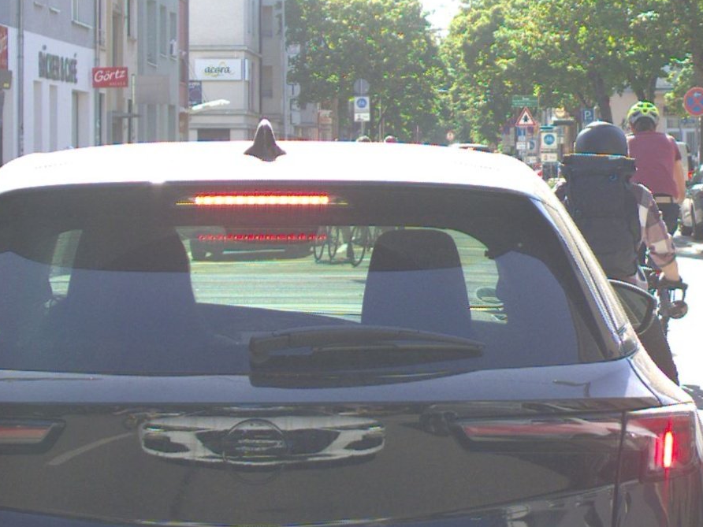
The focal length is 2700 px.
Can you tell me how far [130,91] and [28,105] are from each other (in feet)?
49.6

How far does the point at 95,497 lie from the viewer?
447 cm

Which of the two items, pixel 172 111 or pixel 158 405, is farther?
pixel 172 111

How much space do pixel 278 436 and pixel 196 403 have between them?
15cm

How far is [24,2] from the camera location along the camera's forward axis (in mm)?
49757

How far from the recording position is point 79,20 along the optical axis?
56660mm

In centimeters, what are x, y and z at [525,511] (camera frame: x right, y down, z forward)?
(29, 41, 454)

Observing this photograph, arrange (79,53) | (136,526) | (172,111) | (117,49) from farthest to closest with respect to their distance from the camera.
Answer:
1. (172,111)
2. (117,49)
3. (79,53)
4. (136,526)

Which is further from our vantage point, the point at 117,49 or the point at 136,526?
the point at 117,49

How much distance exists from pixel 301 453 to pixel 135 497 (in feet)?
1.00

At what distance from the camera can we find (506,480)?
14.9ft

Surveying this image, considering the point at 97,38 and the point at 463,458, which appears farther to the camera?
the point at 97,38

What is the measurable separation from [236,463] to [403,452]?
283mm

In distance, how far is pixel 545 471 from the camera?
14.9ft

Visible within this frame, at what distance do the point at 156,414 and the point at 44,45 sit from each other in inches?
1887

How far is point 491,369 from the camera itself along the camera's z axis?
4.72 metres

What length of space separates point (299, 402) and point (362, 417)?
0.11 m

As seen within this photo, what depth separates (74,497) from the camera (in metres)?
4.49

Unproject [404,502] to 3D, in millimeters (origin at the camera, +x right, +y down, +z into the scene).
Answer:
(87, 386, 4408)

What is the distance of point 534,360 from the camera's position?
15.7 feet

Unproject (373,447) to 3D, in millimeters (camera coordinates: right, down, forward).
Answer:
(36, 301, 4475)

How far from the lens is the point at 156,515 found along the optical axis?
4479mm

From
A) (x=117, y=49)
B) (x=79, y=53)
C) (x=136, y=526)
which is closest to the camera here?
(x=136, y=526)
